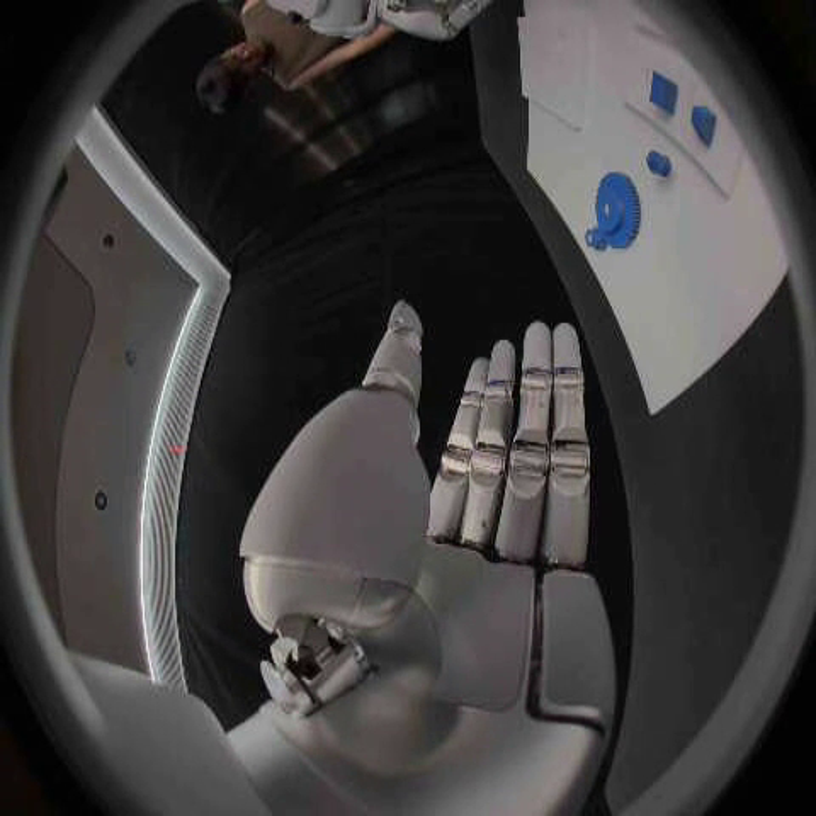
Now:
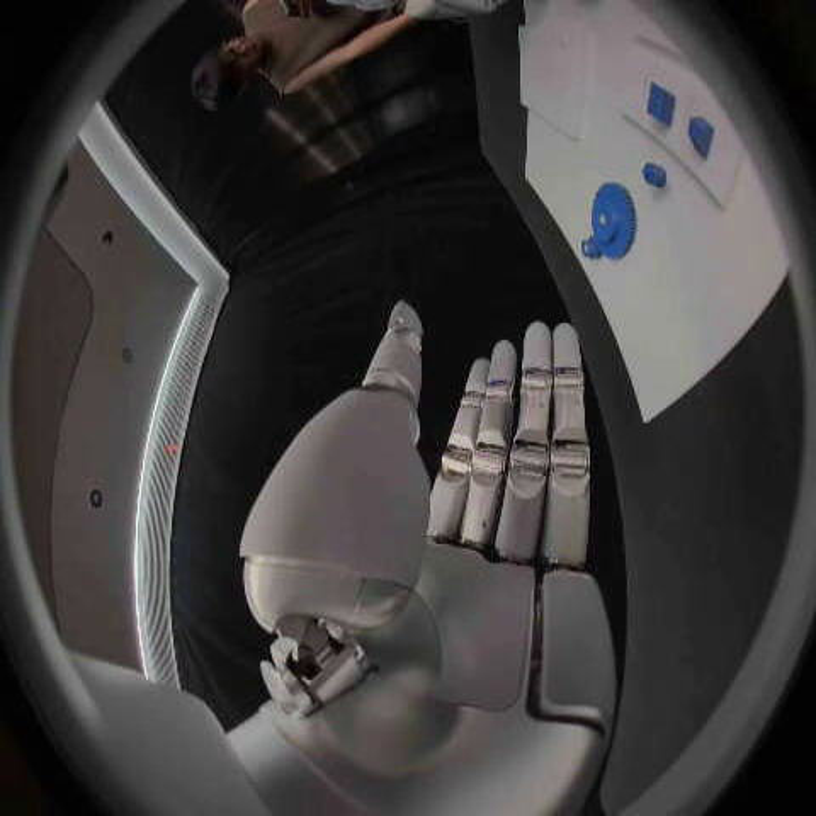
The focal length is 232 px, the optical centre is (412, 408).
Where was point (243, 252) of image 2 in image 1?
[244, 252]
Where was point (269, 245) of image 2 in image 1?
[269, 245]
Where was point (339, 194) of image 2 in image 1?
[339, 192]
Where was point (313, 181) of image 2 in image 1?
[313, 179]
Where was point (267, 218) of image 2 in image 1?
[267, 218]
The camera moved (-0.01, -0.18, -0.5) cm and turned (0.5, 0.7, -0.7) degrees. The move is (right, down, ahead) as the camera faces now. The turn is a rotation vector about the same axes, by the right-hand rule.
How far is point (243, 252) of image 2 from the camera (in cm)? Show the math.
Match in image 1: (244, 252)
Lens distortion: too large to triangulate
Depth by eye ≈ 107.6 cm
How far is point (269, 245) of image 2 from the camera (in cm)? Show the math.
Match in image 1: (269, 245)
Lens distortion: too large to triangulate
Depth by eye ≈ 109.1 cm
